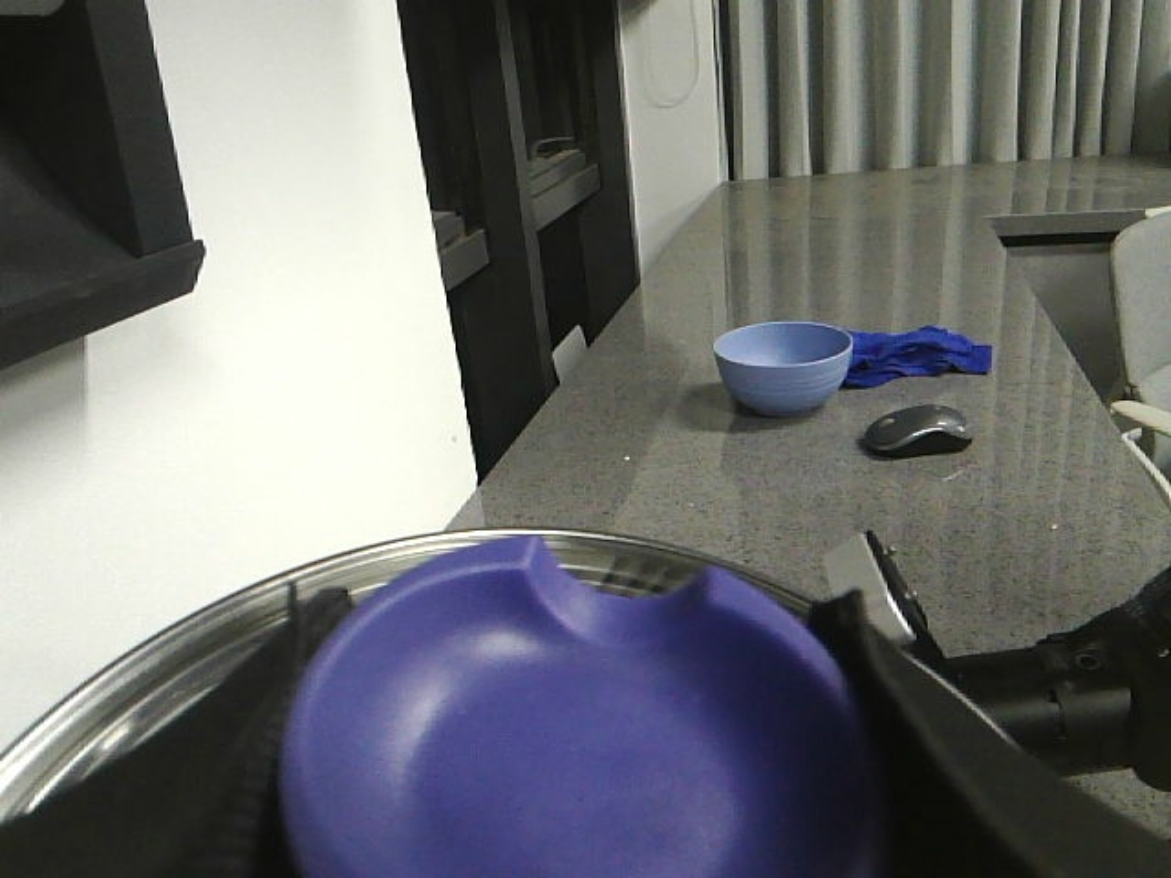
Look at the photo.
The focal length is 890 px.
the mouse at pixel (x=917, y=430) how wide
45 mm
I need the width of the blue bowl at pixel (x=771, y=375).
128 mm
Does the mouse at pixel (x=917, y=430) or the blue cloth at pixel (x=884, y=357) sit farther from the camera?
The blue cloth
